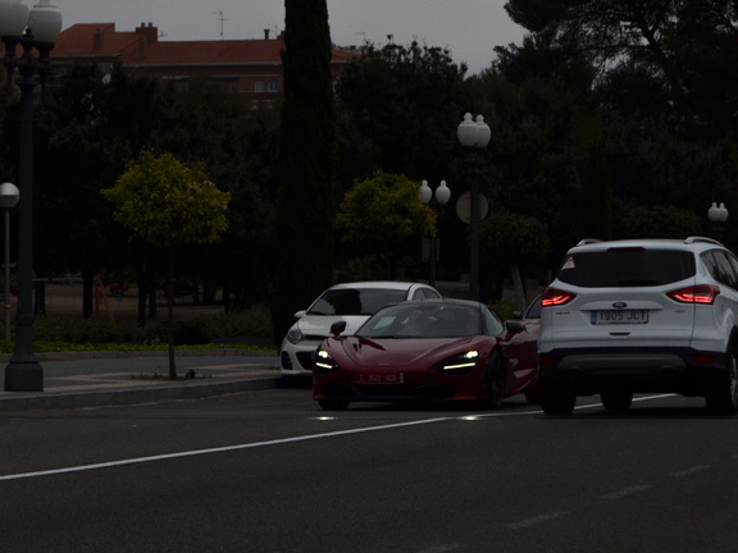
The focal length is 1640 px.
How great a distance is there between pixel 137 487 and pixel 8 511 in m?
1.33

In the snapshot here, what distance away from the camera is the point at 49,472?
37.9 ft

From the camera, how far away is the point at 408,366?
17841 millimetres

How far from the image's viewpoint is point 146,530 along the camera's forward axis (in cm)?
867

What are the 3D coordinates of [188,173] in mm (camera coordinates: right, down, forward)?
(-2657, -1523, 24303)

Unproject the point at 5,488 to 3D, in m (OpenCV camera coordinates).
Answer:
(-2.35, 1.37, 10.64)

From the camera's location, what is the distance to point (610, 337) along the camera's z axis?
16.2m

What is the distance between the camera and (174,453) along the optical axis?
506 inches

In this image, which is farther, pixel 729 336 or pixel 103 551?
pixel 729 336

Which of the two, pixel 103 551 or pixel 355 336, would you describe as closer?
pixel 103 551

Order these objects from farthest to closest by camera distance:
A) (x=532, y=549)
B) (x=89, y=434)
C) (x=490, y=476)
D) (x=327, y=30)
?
(x=327, y=30)
(x=89, y=434)
(x=490, y=476)
(x=532, y=549)

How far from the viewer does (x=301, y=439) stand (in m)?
14.0

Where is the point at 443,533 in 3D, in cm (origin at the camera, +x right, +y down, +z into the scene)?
(39, 133, 851)

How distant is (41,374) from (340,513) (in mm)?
11904

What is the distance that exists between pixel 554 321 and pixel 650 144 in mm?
52126

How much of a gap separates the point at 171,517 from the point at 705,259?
895cm

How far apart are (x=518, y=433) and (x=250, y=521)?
604cm

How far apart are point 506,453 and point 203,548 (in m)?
5.03

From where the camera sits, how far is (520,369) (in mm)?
19643

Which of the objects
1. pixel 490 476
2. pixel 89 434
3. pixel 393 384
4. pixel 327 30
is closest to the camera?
pixel 490 476

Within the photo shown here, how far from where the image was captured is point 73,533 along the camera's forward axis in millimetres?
8590

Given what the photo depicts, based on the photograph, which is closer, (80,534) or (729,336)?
(80,534)

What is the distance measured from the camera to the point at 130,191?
2420 cm
